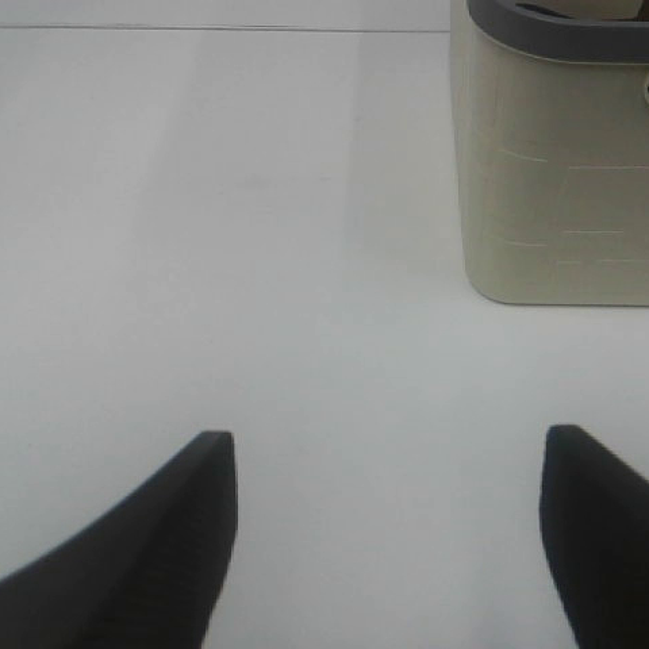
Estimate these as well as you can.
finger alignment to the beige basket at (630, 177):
right: 0.133 m and up: 0.006 m
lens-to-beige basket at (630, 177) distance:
0.356 m
